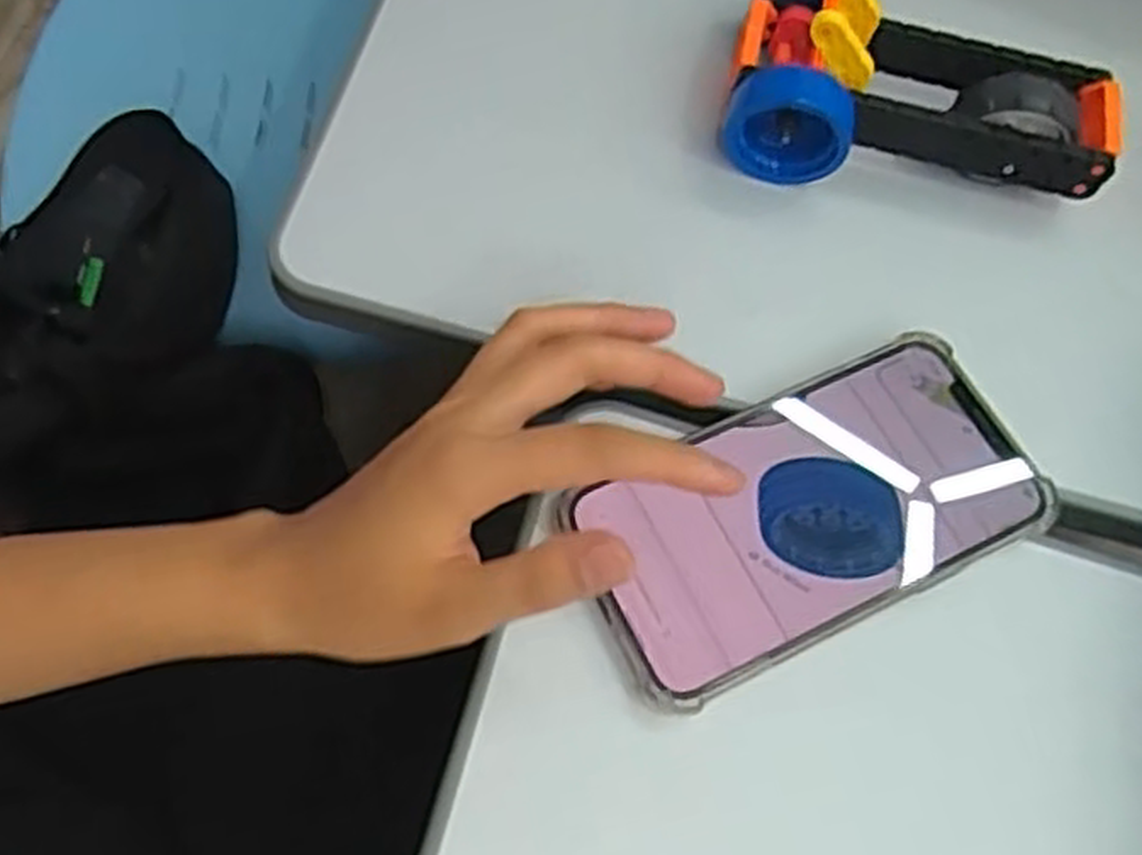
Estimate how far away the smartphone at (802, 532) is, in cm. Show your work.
Edges: (607, 619), (1003, 421)
True size across the view ≈ 15.3 cm
Size in pixels = √((1003 - 607)² + (619 - 421)²) = 443 px
Focal length ≈ 1040 px
Distance = focal length × true size / size in pixels = 1040 × 15.3 / 443 = 35.9 cm
